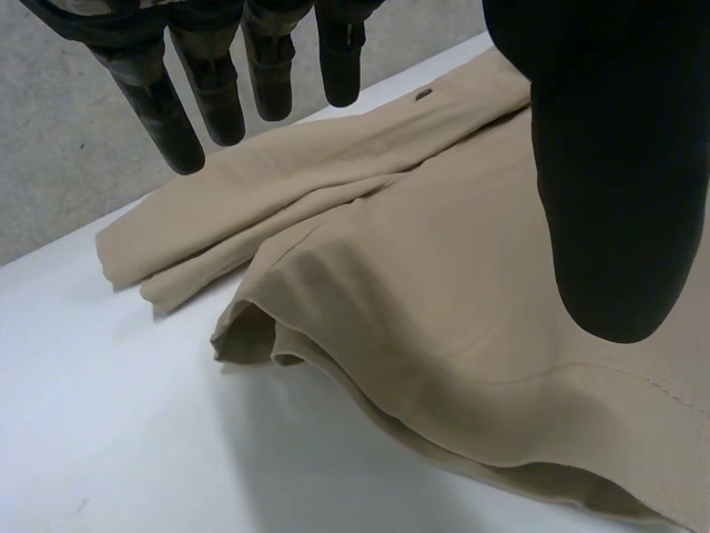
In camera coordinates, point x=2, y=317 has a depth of 42cm.
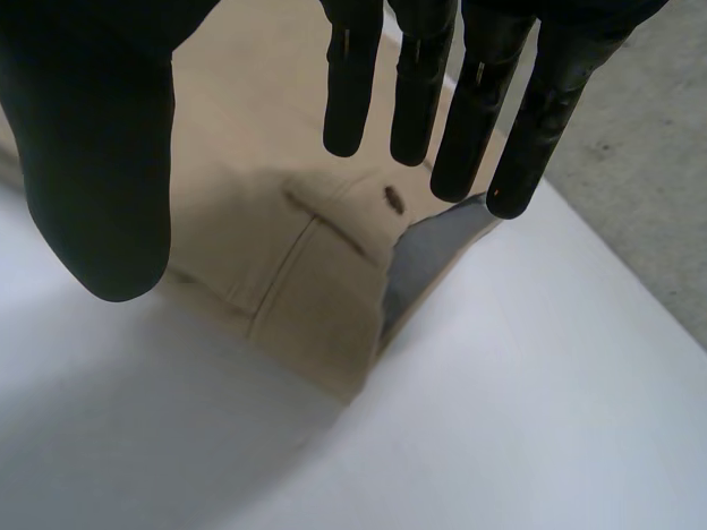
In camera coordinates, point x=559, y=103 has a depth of 11cm.
